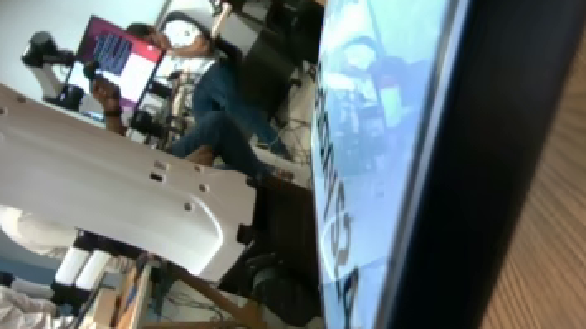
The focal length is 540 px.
which is nearer, the point at (302, 194) or the point at (560, 179) Answer: the point at (560, 179)
The point at (194, 149) or the point at (81, 136): which one is nearer the camera? Answer: the point at (81, 136)
Of the point at (240, 232) and the point at (515, 143), which lies nearer to the camera? Answer: the point at (515, 143)
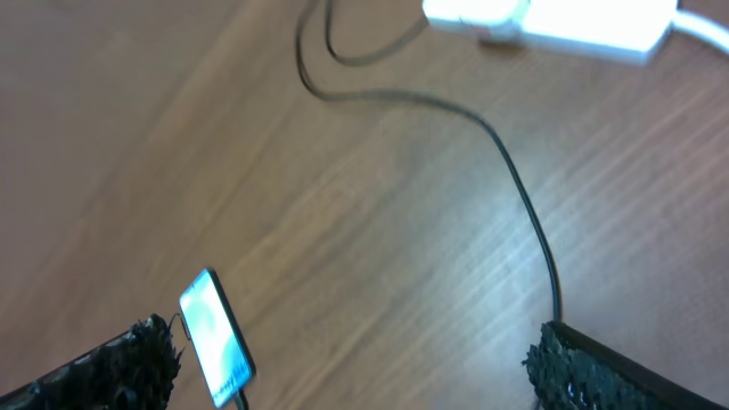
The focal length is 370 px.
which is nearer, the point at (59, 349) or the point at (107, 369) Answer: the point at (107, 369)
The point at (491, 54) or the point at (704, 121): which one is nearer the camera? Answer: the point at (704, 121)
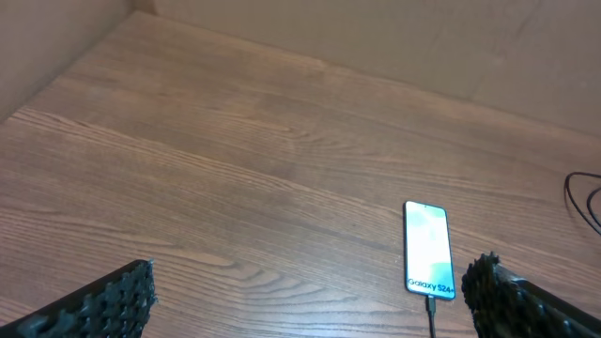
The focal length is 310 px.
which is nearer, the point at (210, 193) or the point at (273, 63) Answer: the point at (210, 193)
The point at (482, 33) or the point at (130, 150): which one is nearer the camera? Answer: the point at (130, 150)
